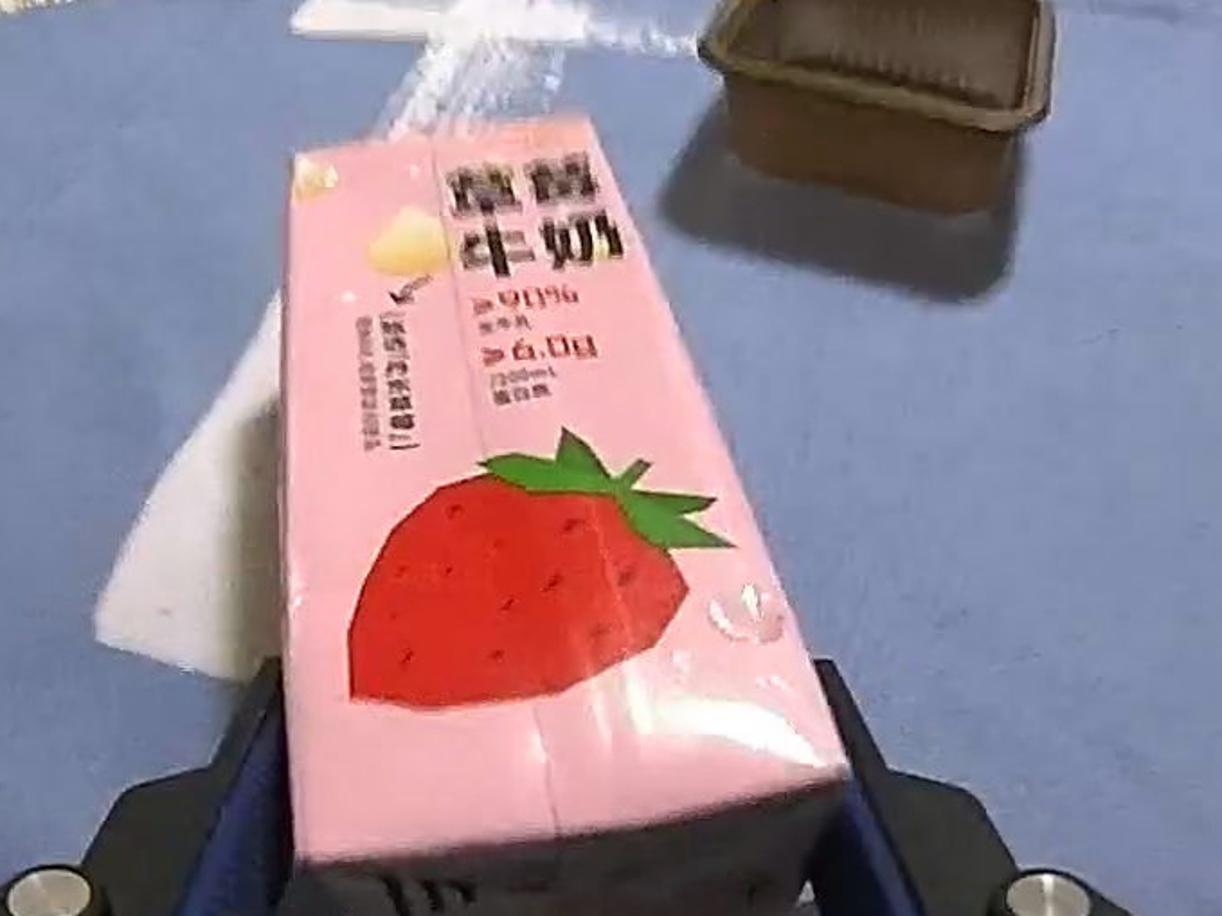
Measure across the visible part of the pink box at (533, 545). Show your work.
Real size ≈ 4.6 cm
Edge pixels: (285, 585), (749, 512)
Apparent size = sqrt((749 - 285)^2 + (585 - 512)^2) = 470 px
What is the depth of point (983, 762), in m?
0.138
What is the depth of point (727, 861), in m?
0.096
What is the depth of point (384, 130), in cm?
25.1
